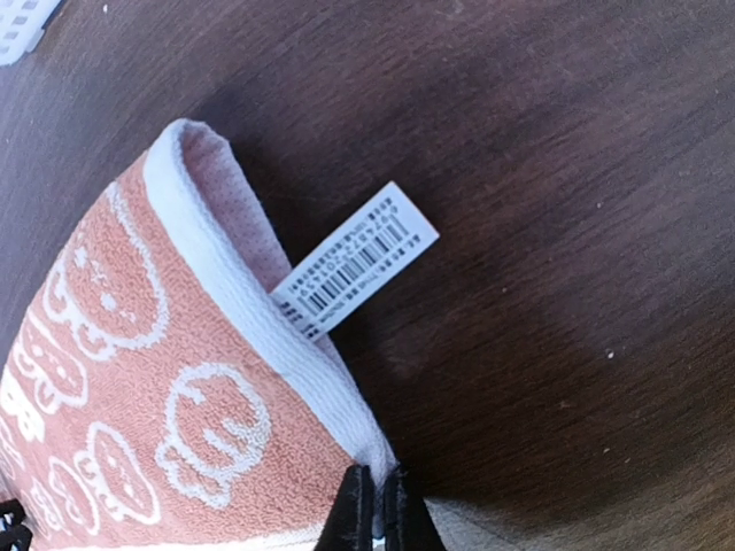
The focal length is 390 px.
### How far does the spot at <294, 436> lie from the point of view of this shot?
Estimated at 9.0 cm.

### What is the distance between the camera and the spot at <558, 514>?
The depth is 8.0 cm.

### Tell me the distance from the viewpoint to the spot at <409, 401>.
Somewhere near 8.8 cm.

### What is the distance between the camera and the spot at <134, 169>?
8.3 cm or so.

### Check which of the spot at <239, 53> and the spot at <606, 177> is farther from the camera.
The farther one is the spot at <239, 53>.

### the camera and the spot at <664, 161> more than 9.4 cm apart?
No.

